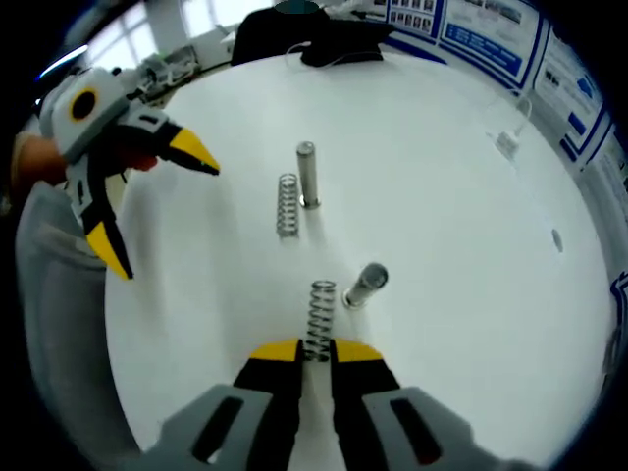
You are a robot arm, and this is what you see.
Along the viewing direction, how far away is pixel (376, 115)? Use cm. Roughly is fine. Answer in a sentence. From the look of it, pixel (376, 115) is 22 cm from the camera.
depth from camera for the pin at (364, 285)
Use cm. Roughly is fine. Answer in a sentence. The distance from the camera to the pin at (364, 285) is 8 cm.
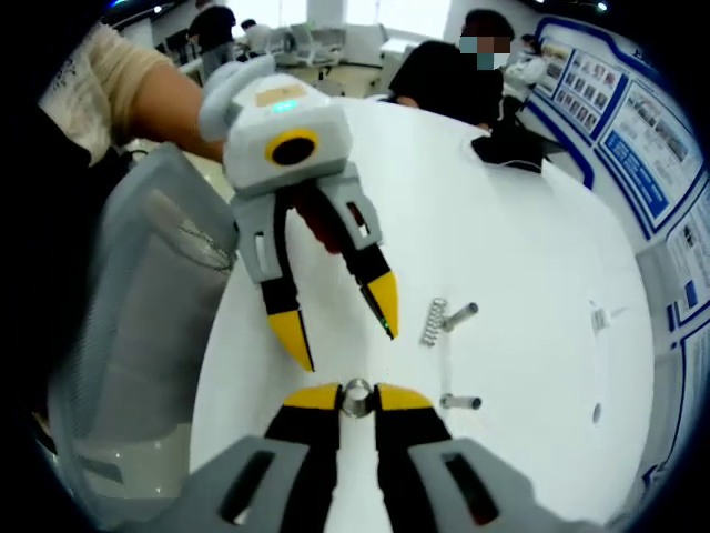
Along the viewing direction, how far away is pixel (487, 251)? Use cm. Roughly is fine. Answer in a sentence. From the look of it, pixel (487, 251) is 29 cm from the camera.
depth from camera for pixel (505, 434)
Use cm. Roughly is fine. Answer in a sentence. The distance from the camera to pixel (505, 434) is 18 cm.
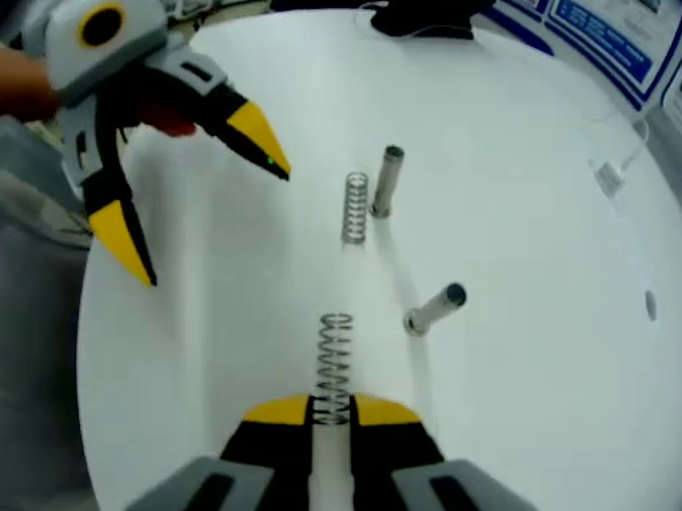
Along the viewing direction, how far away is pixel (198, 428)? Use cm. Roughly is fine. Answer in a sentence. From the look of it, pixel (198, 428) is 13 cm from the camera.
depth from camera for the white counter at (530, 200)
Use cm. Roughly is fine. Answer in a sentence. The distance from the camera to the white counter at (530, 200) is 22 cm.
